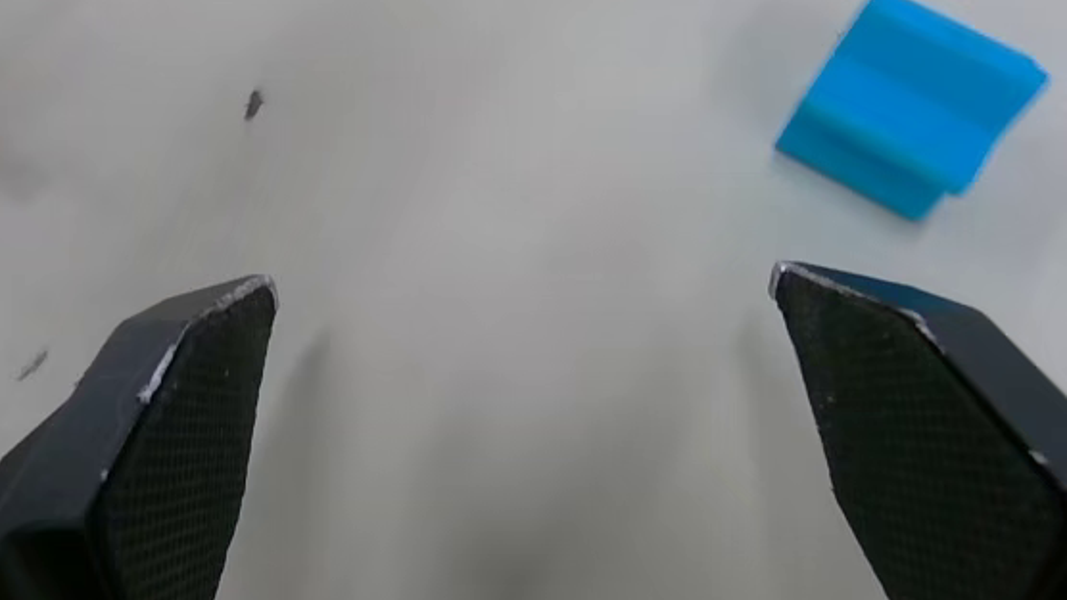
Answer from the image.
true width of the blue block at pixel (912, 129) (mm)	29
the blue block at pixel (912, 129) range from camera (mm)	124
